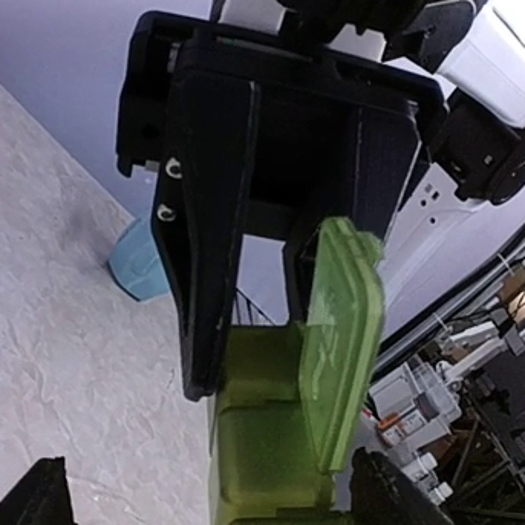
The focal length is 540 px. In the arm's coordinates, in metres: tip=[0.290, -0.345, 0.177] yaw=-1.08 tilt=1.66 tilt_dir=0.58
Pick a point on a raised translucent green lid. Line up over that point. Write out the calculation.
Raised translucent green lid: at (343, 334)
Going straight down, the gripper lands at: (210, 481)
Gap right in the picture ≈ -0.009 m (measured parallel to the ground, though from here the point appears right of the landing spot)
Gap up in the picture ≈ -0.001 m
Picture right, in the arm's axes = (cos(yaw), sin(yaw)) = (cos(-1.08), sin(-1.08)) = (0.471, -0.882)
Picture up, in the arm's axes = (-sin(yaw), cos(yaw)) = (0.882, 0.471)
Move = gap right * picture right + gap up * picture up = -0.009 * (0.471, -0.882) + (-0.001) * (0.882, 0.471) = (-0.005, 0.007) m
Target = tip + move = (0.290, -0.345) + (-0.005, 0.007) = (0.285, -0.338) m
Length of the move = sqrt((-0.005)^2 + 0.007^2) = 0.009 m
Lined up to begin with (within 0.02 m)? 0.009 < 0.02, so yes
